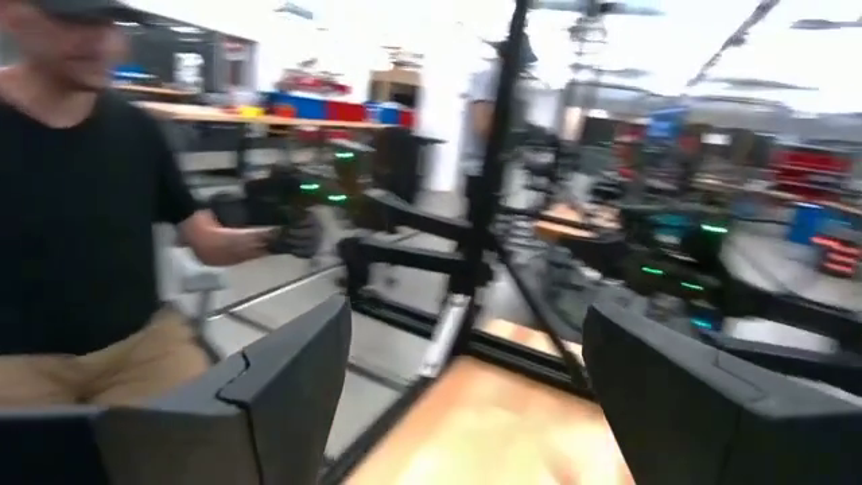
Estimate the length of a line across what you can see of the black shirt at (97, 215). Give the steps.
Real size ~ 48.3 cm
Endpoints: (97, 101), (97, 349)
Apparent size = 349 - 101 = 248 px
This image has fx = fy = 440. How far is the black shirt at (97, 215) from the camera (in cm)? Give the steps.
Distance from the camera = focal length * real size / apparent size = 440 * 48.3 / 248 = 85.7 cm
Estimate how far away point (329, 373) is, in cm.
8.9
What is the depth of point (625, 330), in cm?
8.5
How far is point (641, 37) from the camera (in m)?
4.450
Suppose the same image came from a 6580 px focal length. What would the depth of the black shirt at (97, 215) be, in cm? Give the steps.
Distance from the camera = focal length * real size / apparent size = 6580 * 48.3 / 248 = 1281.5 cm
